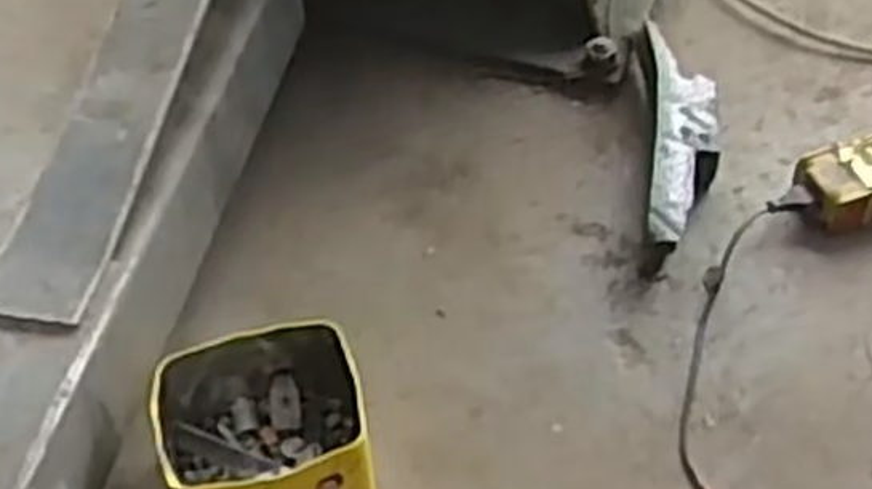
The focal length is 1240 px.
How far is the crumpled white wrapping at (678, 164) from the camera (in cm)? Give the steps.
Edges: (649, 19), (651, 276)
True span ≈ 22.7 cm
Span in pixels = √((651 − 649)² + (276 − 19)²) = 257 px
Depth = focal length × true span ÷ span in pixels = 1240 × 22.7 ÷ 257 = 109.5 cm
